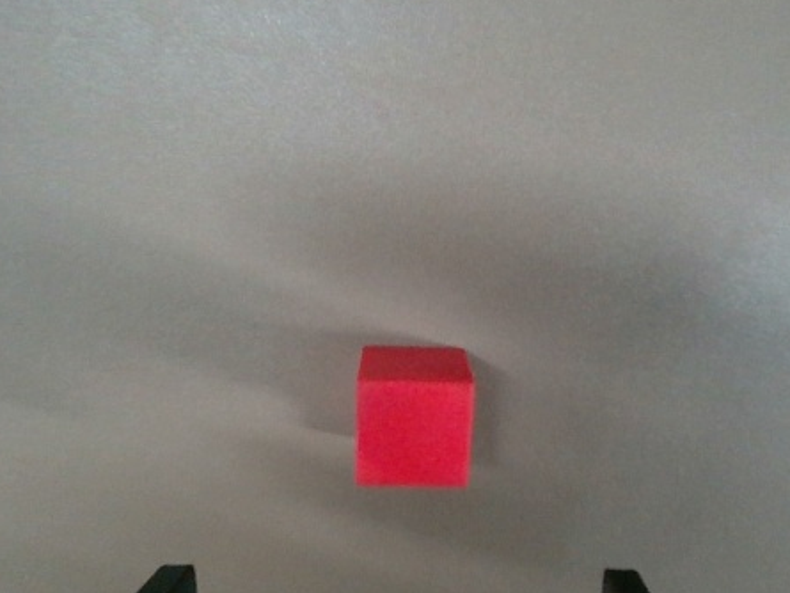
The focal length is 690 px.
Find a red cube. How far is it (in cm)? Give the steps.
Pixel: (416, 389)
Endpoints: (357, 416), (473, 416)
Apparent span = 473 - 357 = 116 px
Physical span ~ 3.2 cm
Depth = focal length * physical span / apparent span = 690 * 3.2 / 116 = 19.0 cm
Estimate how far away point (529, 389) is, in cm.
23.7
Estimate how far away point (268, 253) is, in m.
0.22
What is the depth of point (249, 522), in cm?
24.7
